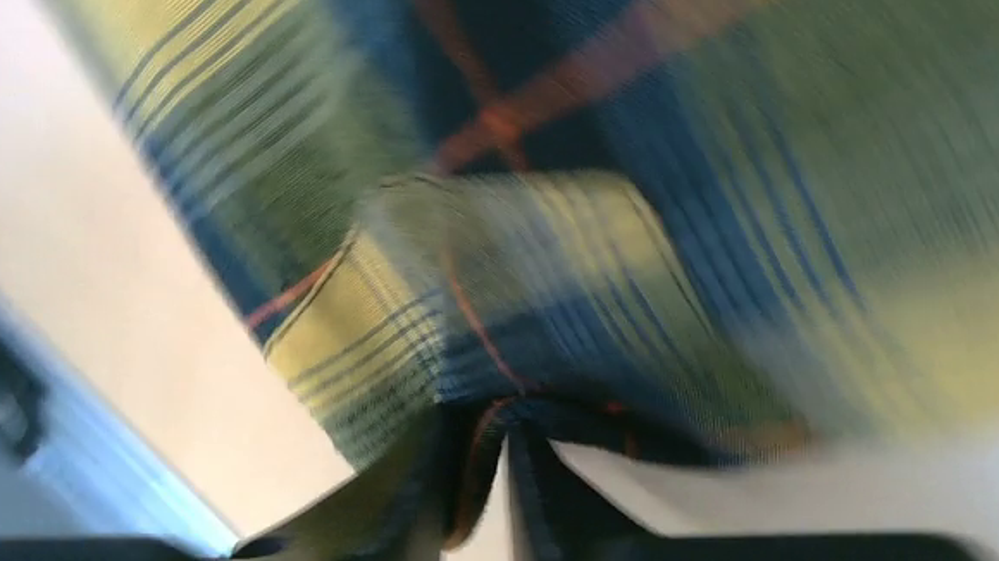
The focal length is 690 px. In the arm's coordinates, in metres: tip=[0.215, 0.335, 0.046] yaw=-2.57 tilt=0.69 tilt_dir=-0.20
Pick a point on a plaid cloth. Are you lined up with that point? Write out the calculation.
Plaid cloth: pixel (641, 184)
Where the gripper would land if lowered vertically: (470, 414)
Error right in the picture ≈ 0.031 m
Error up in the picture ≈ 0.050 m
Picture right, in the arm's axes = (cos(yaw), sin(yaw)) = (cos(-2.57), sin(-2.57)) = (-0.841, -0.541)
Picture up, in the arm's axes = (-sin(yaw), cos(yaw)) = (0.541, -0.841)
Move = error right · picture right + error up · picture up = 0.031 · (-0.841, -0.541) + 0.050 · (0.541, -0.841) = (0.001, -0.059) m
Goal = tip + move = (0.215, 0.335) + (0.001, -0.059) = (0.216, 0.276) m
Length of the move = √(0.001² + (-0.059)²) = 0.059 m
Lined up (within 0.02 m)? 0.059 ≥ 0.02, so no
